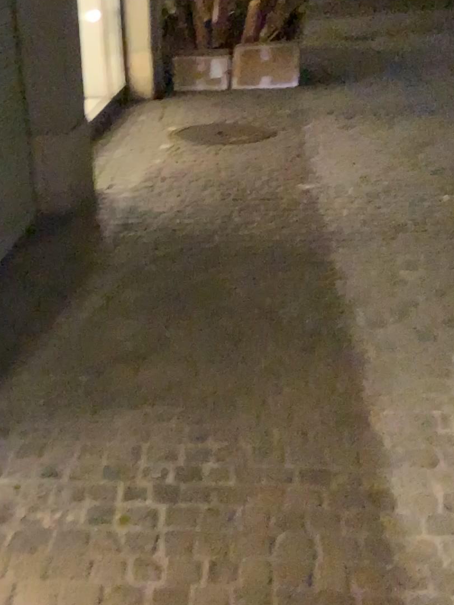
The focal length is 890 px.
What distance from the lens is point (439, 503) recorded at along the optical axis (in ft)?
7.64

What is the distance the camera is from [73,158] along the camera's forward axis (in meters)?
4.67

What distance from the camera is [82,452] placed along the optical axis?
2523 mm

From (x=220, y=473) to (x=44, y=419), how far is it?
0.61 m

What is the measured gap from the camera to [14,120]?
4341mm

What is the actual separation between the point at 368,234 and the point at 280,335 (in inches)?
51.0

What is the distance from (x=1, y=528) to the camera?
86.0 inches

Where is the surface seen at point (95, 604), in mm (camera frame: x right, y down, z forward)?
(-292, 668, 1932)

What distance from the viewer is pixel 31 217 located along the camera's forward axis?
449cm

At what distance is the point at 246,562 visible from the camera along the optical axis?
82.0 inches

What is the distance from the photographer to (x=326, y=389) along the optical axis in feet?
9.54

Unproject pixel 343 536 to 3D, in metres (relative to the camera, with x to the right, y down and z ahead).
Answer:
(0.28, 0.58, 2.18)

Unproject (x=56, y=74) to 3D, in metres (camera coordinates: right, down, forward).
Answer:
(-0.84, -1.13, 4.44)

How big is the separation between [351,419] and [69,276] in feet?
5.33

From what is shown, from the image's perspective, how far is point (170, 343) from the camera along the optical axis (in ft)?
10.6
